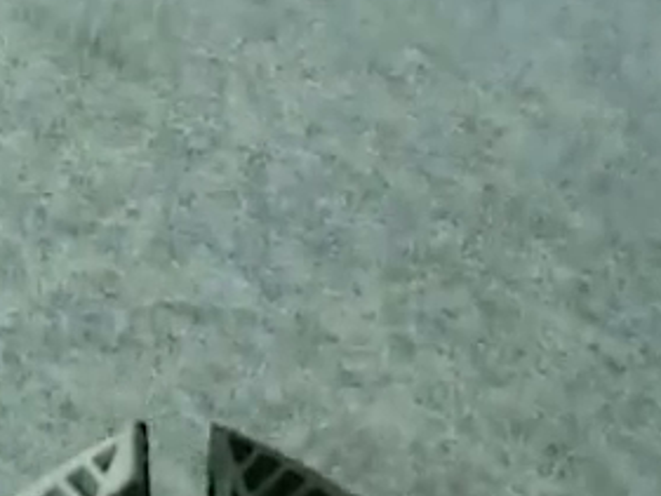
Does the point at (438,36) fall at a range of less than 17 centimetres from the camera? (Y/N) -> N.
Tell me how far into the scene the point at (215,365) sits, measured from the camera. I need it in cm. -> From the lens, the point at (215,365) is about 23.6 centimetres away.
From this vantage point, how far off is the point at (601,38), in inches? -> The point at (601,38) appears at a camera distance of 14.0 inches.
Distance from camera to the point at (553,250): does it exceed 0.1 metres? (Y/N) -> Y.
